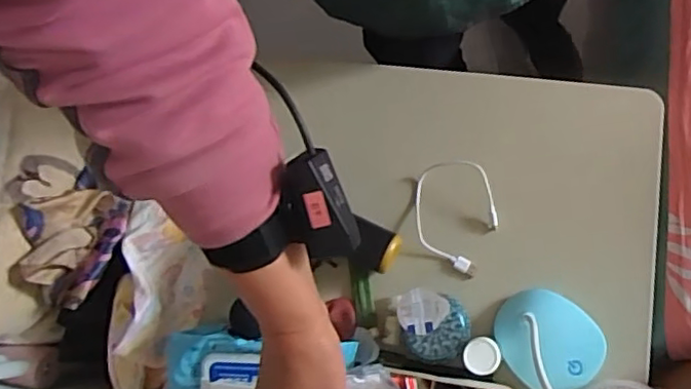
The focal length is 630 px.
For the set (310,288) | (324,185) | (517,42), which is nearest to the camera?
(324,185)

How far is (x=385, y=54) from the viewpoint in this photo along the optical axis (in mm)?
865

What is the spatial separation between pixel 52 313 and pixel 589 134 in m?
0.67

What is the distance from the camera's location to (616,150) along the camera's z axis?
2.274 ft

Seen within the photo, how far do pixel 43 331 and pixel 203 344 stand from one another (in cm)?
24.5

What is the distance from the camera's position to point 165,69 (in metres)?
0.35

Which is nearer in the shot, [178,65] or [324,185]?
[178,65]

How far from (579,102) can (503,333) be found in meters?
0.29

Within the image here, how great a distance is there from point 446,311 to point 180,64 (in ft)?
1.26

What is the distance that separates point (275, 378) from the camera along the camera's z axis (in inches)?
18.58

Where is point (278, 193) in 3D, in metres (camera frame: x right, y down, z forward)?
(-0.040, 0.000, 0.426)

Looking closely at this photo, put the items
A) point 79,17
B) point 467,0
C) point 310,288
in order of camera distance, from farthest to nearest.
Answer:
point 467,0 > point 310,288 > point 79,17

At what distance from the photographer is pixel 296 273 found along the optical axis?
1.459 feet

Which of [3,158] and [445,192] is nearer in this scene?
[445,192]

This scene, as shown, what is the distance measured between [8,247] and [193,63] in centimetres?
50.8

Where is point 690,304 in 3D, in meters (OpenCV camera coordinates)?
(0.373, 0.119, 0.620)

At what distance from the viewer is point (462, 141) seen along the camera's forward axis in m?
0.74

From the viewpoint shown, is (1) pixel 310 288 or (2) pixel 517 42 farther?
(2) pixel 517 42

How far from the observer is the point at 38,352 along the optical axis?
849 millimetres

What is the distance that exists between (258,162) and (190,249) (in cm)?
40.7

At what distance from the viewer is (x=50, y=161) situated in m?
0.81

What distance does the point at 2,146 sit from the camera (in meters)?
0.79

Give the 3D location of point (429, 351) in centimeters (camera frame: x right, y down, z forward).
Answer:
(8.9, 16.1, 63.5)
